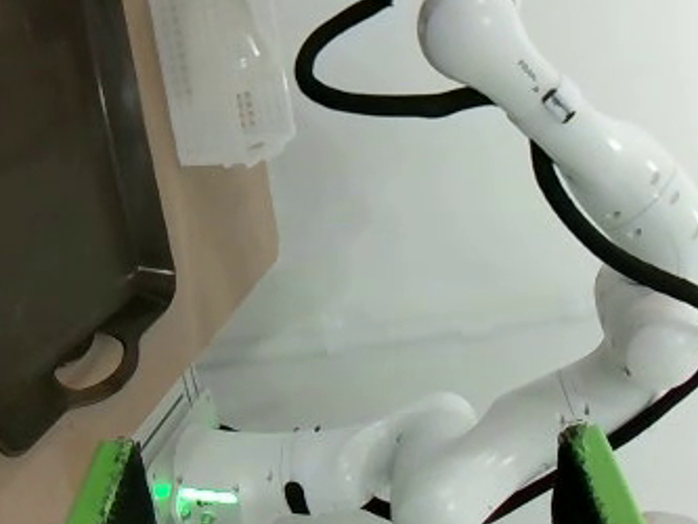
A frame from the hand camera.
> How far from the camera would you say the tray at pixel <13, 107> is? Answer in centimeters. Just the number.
46
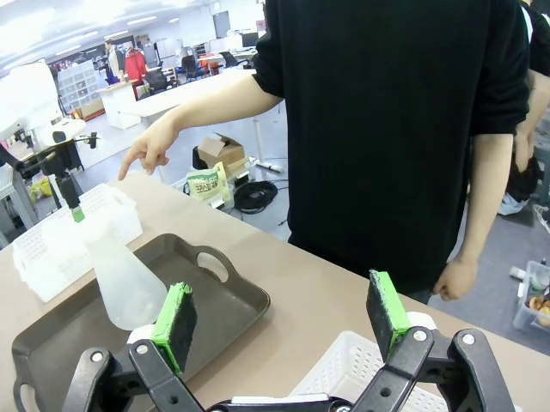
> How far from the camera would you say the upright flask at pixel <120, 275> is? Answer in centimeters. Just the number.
37
